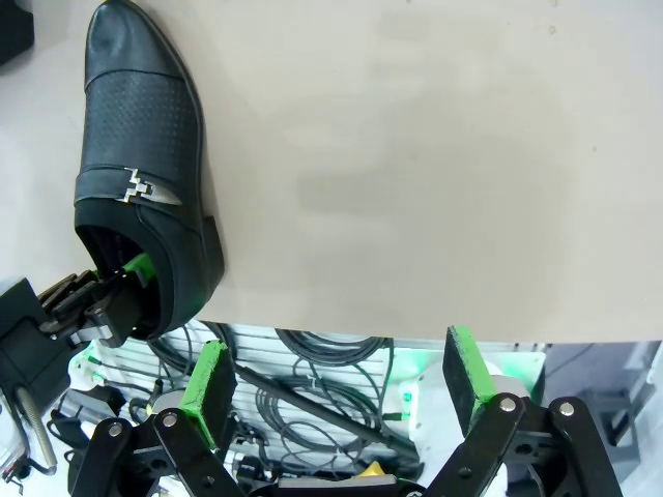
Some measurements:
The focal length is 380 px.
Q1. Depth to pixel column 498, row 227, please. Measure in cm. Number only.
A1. 26

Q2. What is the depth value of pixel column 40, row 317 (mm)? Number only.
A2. 186

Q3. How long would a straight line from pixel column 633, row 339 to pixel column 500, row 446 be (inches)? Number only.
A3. 13

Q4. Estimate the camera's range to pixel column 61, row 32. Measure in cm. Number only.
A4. 24

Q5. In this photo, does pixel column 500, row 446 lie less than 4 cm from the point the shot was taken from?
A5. No

